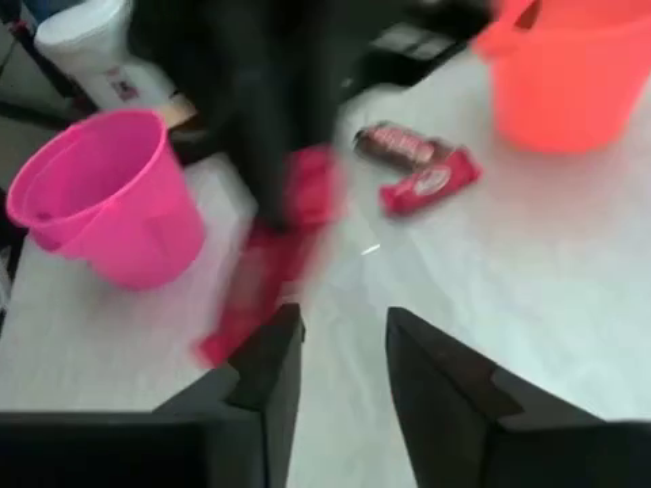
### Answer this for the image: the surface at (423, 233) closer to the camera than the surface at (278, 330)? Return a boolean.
False

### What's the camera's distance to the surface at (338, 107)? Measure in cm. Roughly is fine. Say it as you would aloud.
Thirteen centimetres.

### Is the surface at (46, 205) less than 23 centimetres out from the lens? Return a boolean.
False

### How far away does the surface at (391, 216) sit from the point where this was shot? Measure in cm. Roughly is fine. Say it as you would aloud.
Forty centimetres.

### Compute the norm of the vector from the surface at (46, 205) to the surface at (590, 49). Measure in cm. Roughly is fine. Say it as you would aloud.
Forty-six centimetres.

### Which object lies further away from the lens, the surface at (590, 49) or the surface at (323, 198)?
The surface at (590, 49).

